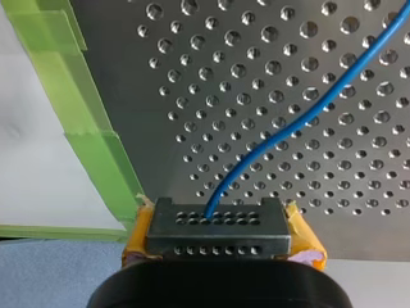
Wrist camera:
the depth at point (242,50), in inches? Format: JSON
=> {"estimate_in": 8.6}
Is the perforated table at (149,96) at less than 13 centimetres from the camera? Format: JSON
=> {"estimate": false}
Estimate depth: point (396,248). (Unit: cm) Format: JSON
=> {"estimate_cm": 32.0}
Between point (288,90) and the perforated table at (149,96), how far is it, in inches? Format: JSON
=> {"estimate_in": 3.6}
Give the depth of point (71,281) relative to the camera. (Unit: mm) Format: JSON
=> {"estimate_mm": 457}
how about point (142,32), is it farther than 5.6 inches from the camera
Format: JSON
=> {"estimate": true}
